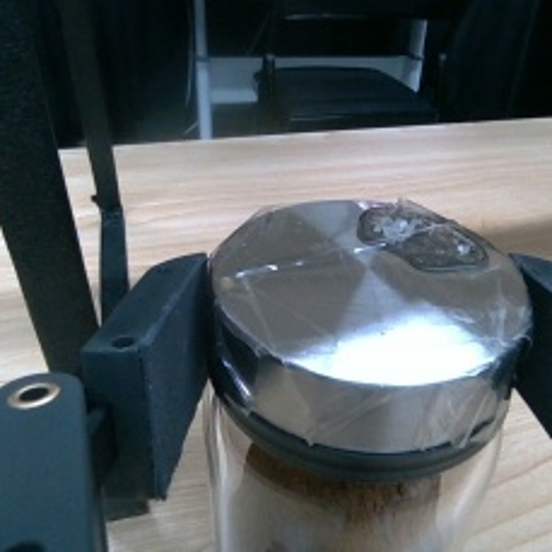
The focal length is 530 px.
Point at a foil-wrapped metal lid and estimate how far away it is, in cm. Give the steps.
Position in the image: (372, 316)
Opposite edges: (220, 326), (529, 326)
Span in pixels = 529 - 220 = 309 px
Physical span: about 4.8 cm
Distance = focal length * physical span / span in pixels = 530 * 4.8 / 309 = 8.2 cm
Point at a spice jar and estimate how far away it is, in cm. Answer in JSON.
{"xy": [360, 454], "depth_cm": 7.3}
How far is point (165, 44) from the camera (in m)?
1.875
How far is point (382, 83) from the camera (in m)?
1.338
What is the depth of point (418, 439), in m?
0.072
